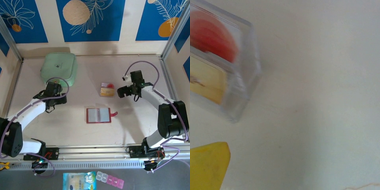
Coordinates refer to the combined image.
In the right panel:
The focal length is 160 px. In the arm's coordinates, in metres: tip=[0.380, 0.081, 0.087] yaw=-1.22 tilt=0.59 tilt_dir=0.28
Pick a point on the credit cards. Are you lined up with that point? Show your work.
Credit cards: pixel (200, 77)
Spot straight below the gripper: (303, 135)
Error right in the image ~ -0.091 m
Error up in the image ~ 0.052 m
Image right, in the arm's axes = (cos(yaw), sin(yaw)) = (cos(-1.22), sin(-1.22)) = (0.344, -0.939)
Image up, in the arm's axes = (-sin(yaw), cos(yaw)) = (0.939, 0.344)
Move = error right * image right + error up * image up = -0.091 * (0.344, -0.939) + 0.052 * (0.939, 0.344) = (0.018, 0.103) m
New position = tip + move = (0.380, 0.081) + (0.018, 0.103) = (0.398, 0.184) m
Length of the move = sqrt(0.018**2 + 0.103**2) = 0.105 m
Lined up (within 0.02 m)? 0.105 >= 0.02, so no
